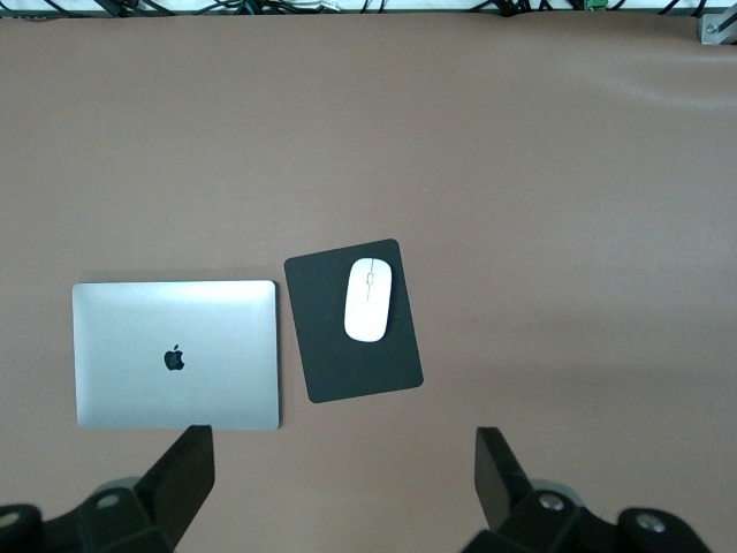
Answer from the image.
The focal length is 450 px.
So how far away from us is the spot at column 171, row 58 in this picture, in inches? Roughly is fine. Its depth is about 25 in.
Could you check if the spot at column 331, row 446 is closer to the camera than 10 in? Nope.
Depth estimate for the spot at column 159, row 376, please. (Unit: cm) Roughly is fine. It's roughly 64 cm from the lens.
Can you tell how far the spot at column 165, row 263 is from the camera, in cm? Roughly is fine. Approximately 64 cm.
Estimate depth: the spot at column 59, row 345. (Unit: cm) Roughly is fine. I'd say 66 cm.
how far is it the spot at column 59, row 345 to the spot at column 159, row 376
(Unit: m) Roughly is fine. The distance is about 0.16 m.
